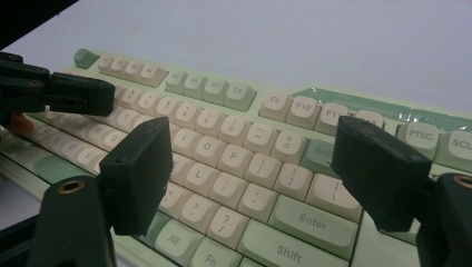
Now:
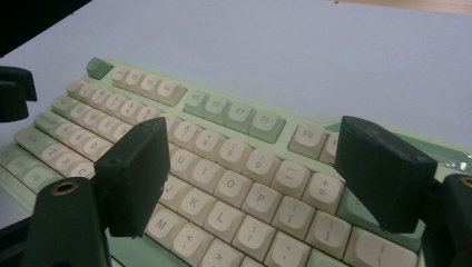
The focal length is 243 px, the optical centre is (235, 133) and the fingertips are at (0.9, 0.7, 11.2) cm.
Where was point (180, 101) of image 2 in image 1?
[162, 82]
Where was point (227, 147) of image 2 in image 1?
[204, 116]
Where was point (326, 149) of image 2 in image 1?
[291, 111]
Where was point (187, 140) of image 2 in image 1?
[168, 113]
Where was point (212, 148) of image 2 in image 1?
[190, 118]
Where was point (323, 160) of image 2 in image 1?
[289, 122]
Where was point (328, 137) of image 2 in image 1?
[293, 101]
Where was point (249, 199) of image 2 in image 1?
[224, 158]
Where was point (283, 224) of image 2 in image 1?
[253, 176]
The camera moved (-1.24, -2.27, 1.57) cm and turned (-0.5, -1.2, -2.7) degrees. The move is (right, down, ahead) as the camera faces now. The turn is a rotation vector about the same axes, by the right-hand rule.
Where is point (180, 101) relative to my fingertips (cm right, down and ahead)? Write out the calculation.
In image 1: (162, 82)
Lens distortion: small
With the camera's turn undone = (162, 82) rotated by (0.5, 1.2, 2.7) degrees = (170, 77)
Parallax in y = 77 - 101 = -24 px
Pixels from centre = 77 - 133 = -56 px
Depth = (focal length * move down - pixels from centre * move ahead) / parallax = (243 * (-2.27) - (-56) * 1.57) / (-24) = (-551.61 - (-87.92)) / (-24) = -463.69 / (-24) = 19.3 cm
Right of the camera = (x - centre x) * depth / focal length = (180 - 235) * 19.3 / 243 = -4.4 cm
Down from the camera = (y - centre y) * depth / focal length = (101 - 133) * 19.3 / 243 = -2.5 cm
Offset = (right, down, depth) - fingertips = (-4.4, -2.5, 19.3) - (0.9, 0.7, 11.2) = (-5.3, -3.2, 8.1) cm
Would the fingertips close on that exact spot? no
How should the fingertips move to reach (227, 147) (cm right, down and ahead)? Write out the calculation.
In image 1: (204, 116)
Lens distortion: small
With the camera's turn undone = (204, 116) rotated by (0.5, 1.2, 2.7) degrees = (210, 113)
Parallax in y = 113 - 147 = -34 px
Pixels from centre = 113 - 133 = -20 px
Depth = (focal length * move down - pixels from centre * move ahead) / parallax = (243 * (-2.27) - (-20) * 1.57) / (-34) = (-551.61 - (-31.4)) / (-34) = -520.21 / (-34) = 15.3 cm
Right of the camera = (x - centre x) * depth / focal length = (227 - 235) * 15.3 / 243 = -0.5 cm
Down from the camera = (y - centre y) * depth / focal length = (147 - 133) * 15.3 / 243 = 0.9 cm
Offset = (right, down, depth) - fingertips = (-0.5, 0.9, 15.3) - (0.9, 0.7, 11.2) = (-1.4, 0.2, 4.1) cm
Would the fingertips close on that exact spot? no
